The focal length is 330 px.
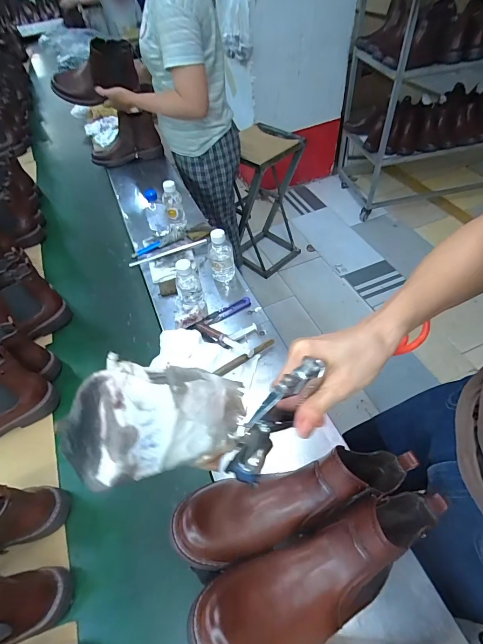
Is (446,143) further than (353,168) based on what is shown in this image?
No

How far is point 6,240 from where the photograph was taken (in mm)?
952

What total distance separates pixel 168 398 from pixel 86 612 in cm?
48.2

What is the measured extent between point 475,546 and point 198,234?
870mm

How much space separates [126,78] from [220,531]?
1366mm

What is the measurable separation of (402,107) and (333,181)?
62.7 centimetres

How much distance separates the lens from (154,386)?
245 mm

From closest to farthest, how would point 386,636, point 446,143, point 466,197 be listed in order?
point 386,636 → point 446,143 → point 466,197

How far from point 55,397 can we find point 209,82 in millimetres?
1054

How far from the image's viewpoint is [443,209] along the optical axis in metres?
2.249

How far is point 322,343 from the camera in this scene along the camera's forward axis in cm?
28.6

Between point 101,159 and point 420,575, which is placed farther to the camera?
point 101,159

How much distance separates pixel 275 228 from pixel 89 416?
2.195 m

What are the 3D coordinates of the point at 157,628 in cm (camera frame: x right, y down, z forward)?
(-12.1, 44.3, 47.7)

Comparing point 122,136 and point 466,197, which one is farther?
point 466,197

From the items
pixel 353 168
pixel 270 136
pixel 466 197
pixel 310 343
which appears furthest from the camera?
pixel 353 168

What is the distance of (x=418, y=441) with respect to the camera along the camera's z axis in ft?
1.708

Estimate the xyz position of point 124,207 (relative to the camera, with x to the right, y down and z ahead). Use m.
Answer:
(-0.419, -0.413, 1.187)

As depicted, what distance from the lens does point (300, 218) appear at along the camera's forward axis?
2344 millimetres

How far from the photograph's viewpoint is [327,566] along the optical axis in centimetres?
34.5

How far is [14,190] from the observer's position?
1009 mm

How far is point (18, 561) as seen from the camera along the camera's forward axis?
1.715 feet

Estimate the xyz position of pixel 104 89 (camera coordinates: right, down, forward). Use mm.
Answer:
(-444, -753, 1069)
